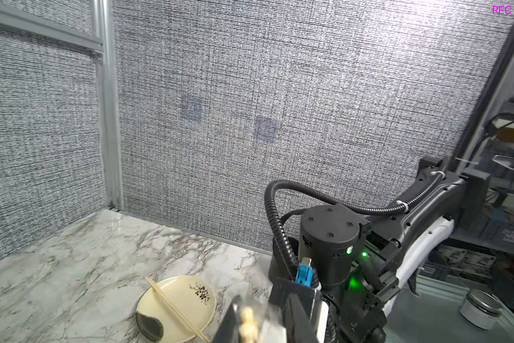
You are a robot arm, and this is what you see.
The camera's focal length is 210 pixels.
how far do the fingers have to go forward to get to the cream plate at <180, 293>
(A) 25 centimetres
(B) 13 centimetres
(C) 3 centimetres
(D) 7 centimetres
A

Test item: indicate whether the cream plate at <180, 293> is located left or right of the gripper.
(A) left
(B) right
A

